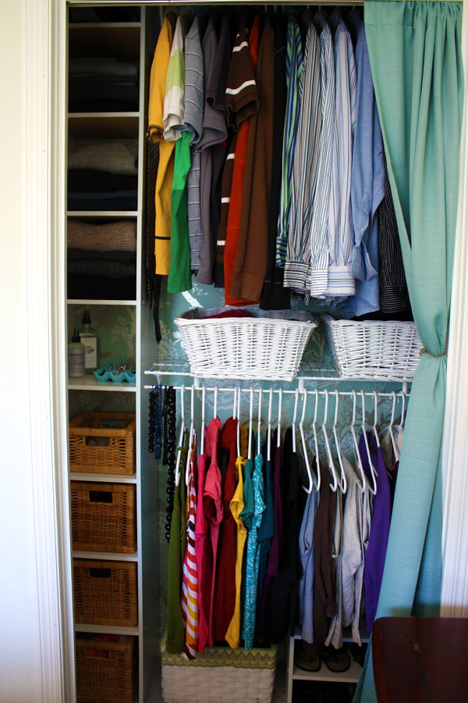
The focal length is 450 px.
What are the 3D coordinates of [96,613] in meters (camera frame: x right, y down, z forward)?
(-0.55, 1.05, 1.81)

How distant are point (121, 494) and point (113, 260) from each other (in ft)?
2.97

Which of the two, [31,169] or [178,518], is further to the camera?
[178,518]

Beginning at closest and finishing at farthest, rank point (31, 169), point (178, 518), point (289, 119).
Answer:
1. point (31, 169)
2. point (289, 119)
3. point (178, 518)

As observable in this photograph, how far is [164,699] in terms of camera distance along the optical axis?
1.86m

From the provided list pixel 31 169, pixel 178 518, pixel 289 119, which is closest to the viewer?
pixel 31 169

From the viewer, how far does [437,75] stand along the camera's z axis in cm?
117

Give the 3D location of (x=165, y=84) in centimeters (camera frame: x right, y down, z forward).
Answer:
(-22, -87, 148)

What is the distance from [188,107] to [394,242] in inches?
30.3

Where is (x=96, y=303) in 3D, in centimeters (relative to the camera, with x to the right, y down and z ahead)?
(-52, -18, 169)

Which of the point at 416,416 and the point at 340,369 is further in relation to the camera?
the point at 340,369

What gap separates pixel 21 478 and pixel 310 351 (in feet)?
4.02

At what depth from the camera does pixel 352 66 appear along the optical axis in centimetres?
138

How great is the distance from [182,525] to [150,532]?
292 millimetres

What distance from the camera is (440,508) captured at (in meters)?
1.22

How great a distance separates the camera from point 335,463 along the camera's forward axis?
6.44 ft

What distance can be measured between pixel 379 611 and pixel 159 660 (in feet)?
4.27

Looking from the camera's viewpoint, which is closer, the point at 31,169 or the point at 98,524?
the point at 31,169

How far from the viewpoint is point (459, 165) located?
1.13 m

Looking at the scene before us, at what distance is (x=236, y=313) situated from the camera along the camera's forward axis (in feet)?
5.39

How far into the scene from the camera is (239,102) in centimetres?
135

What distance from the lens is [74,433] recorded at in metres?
1.76

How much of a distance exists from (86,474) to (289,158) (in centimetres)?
137
